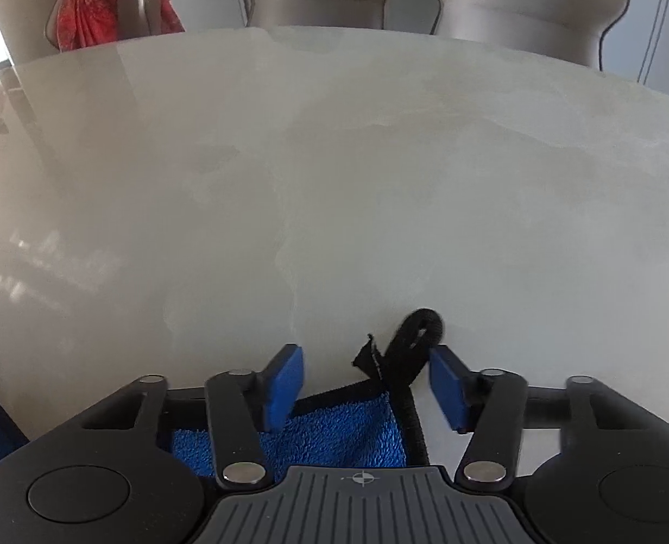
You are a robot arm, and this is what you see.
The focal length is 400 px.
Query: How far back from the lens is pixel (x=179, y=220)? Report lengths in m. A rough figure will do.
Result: 0.23 meters
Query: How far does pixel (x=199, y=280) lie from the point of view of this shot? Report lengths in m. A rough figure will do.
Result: 0.21 meters
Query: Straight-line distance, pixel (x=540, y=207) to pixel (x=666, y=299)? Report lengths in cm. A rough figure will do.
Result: 9 centimeters
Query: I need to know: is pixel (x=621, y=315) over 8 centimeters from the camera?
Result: yes
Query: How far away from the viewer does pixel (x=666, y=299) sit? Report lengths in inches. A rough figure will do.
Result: 6 inches
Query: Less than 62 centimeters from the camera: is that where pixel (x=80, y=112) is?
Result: yes
